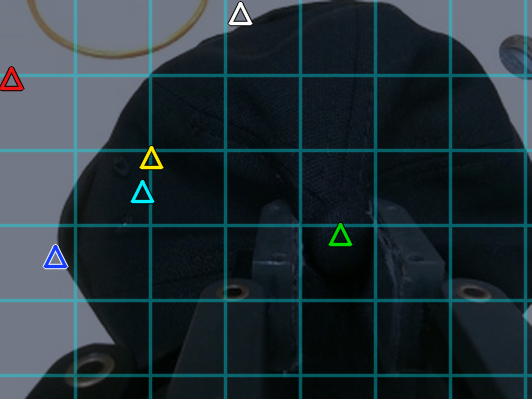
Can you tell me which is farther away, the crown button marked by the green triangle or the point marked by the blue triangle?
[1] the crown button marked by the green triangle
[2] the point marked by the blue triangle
[2]
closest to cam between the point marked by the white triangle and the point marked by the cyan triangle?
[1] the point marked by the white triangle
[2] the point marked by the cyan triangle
[2]
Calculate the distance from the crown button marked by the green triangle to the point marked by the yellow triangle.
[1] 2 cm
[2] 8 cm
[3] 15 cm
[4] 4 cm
[2]
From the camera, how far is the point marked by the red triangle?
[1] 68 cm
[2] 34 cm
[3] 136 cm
[2]
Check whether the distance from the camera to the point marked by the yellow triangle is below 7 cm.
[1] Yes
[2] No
[2]
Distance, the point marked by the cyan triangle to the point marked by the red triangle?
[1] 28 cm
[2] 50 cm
[1]
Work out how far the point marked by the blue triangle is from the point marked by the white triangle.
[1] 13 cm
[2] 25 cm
[2]
